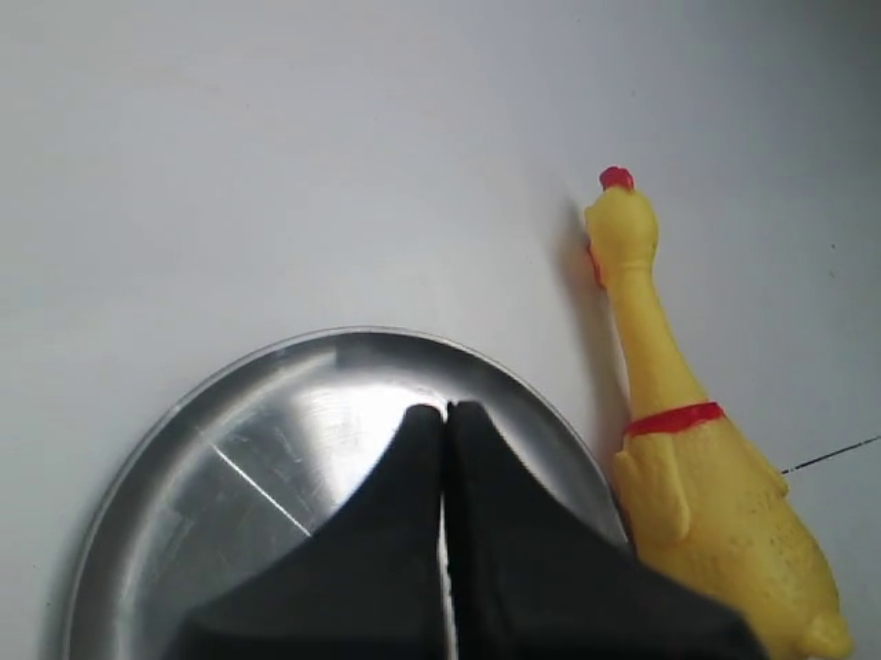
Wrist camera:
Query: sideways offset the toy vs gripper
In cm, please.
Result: 12 centimetres to the right, more or less.
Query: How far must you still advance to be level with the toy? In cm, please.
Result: 15 centimetres.
